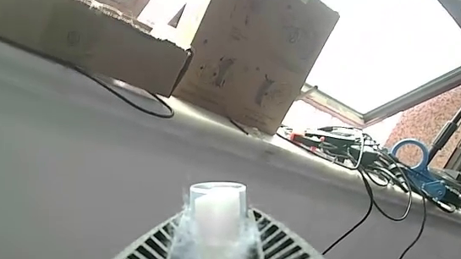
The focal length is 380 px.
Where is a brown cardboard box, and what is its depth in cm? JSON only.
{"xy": [260, 37], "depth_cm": 46.6}
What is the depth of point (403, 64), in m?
1.042
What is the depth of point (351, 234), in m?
0.714
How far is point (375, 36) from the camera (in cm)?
95.4
